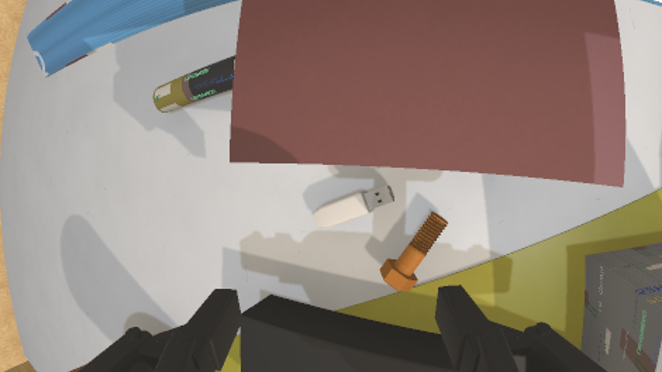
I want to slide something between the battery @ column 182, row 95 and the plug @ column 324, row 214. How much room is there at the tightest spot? Approximately 8 cm
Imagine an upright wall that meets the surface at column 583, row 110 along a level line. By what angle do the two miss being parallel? Approximately 90°
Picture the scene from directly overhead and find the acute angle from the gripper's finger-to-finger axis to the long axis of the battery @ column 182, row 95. Approximately 6°
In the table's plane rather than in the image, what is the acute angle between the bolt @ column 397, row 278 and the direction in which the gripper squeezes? Approximately 56°
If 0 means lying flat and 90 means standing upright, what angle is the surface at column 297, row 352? Approximately 0°
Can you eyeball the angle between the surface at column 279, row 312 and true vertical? Approximately 0°
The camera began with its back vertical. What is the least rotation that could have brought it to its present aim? Approximately 70°
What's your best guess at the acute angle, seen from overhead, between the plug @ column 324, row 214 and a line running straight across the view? Approximately 21°
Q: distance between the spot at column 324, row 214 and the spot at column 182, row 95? Approximately 11 cm
